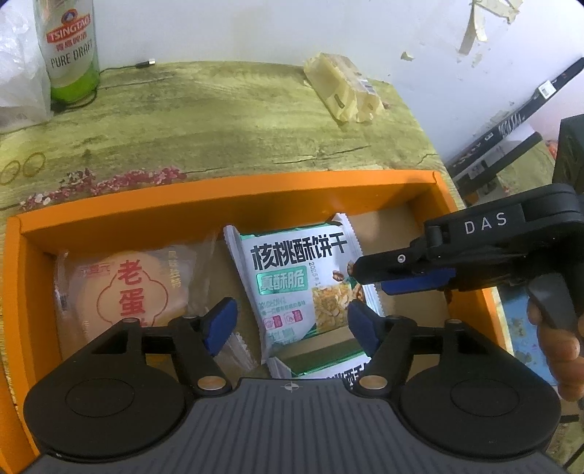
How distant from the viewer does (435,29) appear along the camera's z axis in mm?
299

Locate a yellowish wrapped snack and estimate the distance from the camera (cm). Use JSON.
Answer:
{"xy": [343, 91], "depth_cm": 29.0}

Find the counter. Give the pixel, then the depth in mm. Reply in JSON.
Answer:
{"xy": [218, 128], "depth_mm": 253}

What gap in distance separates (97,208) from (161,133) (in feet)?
0.410

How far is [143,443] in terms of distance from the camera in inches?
1.46

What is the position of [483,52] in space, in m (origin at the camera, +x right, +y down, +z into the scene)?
(0.381, -0.370, 0.342)

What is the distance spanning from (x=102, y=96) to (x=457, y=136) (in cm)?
81.8

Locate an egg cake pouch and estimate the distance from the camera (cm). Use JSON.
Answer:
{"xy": [127, 288], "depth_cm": 13.4}

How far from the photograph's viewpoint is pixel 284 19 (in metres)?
0.265

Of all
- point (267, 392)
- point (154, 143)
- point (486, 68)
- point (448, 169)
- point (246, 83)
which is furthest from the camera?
point (448, 169)

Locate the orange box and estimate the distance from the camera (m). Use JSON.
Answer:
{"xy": [218, 197], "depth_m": 0.166}

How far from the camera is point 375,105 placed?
30.0 centimetres

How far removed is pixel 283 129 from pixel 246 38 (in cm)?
14.9

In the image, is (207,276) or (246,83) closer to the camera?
(207,276)

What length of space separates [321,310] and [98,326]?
0.460ft

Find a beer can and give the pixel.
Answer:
[69,55]

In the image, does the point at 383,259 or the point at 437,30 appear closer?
the point at 383,259

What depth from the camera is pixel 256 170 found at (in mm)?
246

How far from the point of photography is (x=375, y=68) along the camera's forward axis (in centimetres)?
37.8

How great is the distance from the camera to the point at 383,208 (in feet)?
0.885

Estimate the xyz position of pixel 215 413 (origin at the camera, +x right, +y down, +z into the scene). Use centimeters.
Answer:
(-1.7, 3.9, 5.0)

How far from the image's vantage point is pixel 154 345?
0.266 ft
